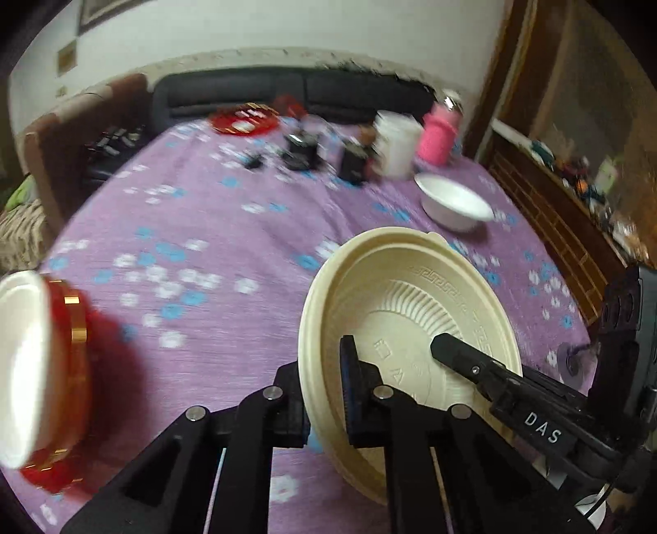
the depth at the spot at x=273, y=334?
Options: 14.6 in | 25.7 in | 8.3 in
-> 8.3 in
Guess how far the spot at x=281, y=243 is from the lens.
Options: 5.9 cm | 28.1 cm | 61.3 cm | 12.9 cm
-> 28.1 cm
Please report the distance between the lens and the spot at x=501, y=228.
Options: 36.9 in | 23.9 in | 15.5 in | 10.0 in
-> 15.5 in
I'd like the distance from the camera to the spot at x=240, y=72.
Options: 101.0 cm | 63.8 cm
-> 101.0 cm
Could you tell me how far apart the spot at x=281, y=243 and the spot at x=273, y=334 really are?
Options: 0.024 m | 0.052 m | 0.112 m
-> 0.112 m
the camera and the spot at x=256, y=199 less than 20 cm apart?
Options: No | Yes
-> No
